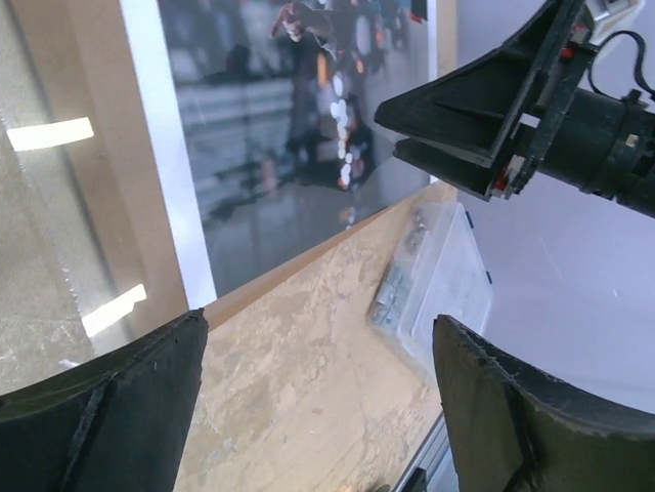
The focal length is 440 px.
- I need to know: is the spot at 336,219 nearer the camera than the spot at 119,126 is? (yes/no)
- No
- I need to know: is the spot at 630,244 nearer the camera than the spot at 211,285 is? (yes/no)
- No
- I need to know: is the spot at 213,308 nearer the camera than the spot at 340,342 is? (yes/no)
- Yes
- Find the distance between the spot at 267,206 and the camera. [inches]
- 9.9 inches from the camera.
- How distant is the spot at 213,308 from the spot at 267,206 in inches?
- I'd say 2.5 inches.
